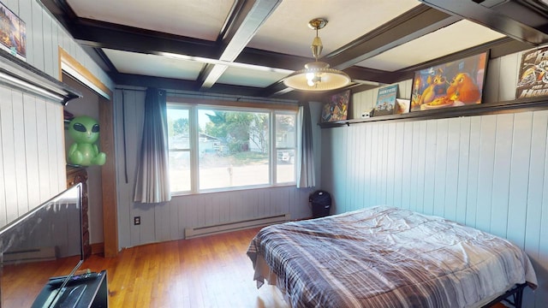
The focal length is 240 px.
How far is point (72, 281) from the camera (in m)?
1.463
